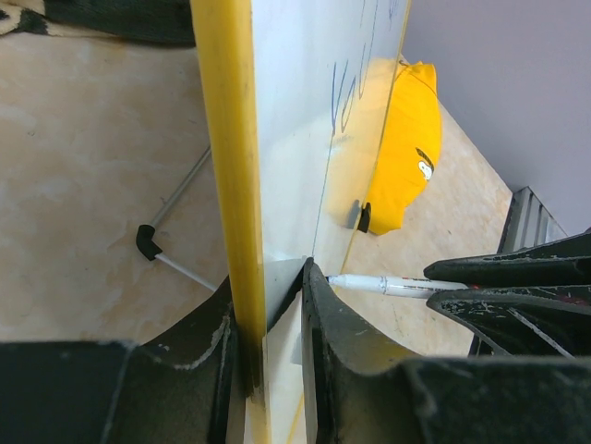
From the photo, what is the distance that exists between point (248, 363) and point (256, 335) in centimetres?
1.3

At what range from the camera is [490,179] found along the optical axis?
721 mm

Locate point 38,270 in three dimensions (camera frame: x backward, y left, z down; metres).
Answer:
(-0.224, 0.151, 0.028)

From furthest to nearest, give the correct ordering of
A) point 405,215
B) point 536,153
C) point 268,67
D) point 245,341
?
point 536,153
point 405,215
point 245,341
point 268,67

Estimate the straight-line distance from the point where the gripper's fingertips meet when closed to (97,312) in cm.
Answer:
14.5

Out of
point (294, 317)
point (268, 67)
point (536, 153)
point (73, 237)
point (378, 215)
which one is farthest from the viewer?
point (536, 153)

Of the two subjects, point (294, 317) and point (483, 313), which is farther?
point (483, 313)

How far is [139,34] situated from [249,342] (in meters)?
0.32

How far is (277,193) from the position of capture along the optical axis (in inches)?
3.69

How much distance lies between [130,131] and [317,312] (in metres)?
0.26

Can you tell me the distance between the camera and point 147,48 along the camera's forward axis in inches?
13.98

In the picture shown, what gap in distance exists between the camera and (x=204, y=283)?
0.934ft

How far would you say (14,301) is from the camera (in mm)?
210

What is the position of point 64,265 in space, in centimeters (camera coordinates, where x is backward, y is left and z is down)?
(-23.4, 14.1, 2.7)

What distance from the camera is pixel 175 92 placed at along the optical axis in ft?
1.16

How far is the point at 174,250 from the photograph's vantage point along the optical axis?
0.931ft

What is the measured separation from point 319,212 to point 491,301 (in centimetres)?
9.9

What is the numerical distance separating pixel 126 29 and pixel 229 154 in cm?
31.9

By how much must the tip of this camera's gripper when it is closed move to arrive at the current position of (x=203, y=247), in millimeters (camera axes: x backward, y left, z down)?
(-150, 62, 0)

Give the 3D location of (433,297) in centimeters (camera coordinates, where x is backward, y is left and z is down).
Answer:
(-20.3, -6.9, 3.8)

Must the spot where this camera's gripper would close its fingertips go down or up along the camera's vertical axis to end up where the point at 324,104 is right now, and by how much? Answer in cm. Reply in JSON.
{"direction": "up", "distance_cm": 5.5}

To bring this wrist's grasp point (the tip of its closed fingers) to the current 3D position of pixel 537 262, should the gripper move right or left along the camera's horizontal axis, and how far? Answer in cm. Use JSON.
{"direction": "right", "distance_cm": 12.2}

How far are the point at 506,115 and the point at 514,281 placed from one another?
2.223 ft

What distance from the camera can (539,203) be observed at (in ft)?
2.62

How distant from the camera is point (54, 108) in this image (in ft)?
0.90

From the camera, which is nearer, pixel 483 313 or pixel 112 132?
pixel 483 313

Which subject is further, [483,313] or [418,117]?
[418,117]
